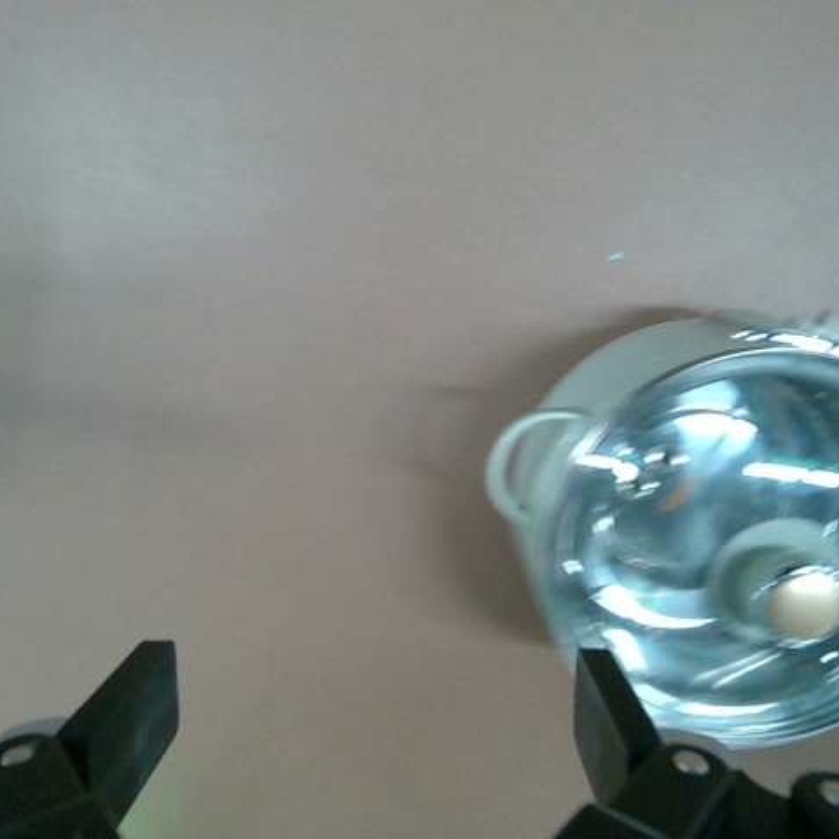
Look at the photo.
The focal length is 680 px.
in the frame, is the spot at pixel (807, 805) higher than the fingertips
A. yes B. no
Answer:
B. no
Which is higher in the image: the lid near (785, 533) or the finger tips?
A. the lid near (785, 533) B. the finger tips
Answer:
A. the lid near (785, 533)
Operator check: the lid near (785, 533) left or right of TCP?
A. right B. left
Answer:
A. right
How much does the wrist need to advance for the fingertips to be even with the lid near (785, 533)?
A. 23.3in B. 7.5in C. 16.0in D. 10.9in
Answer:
B. 7.5in
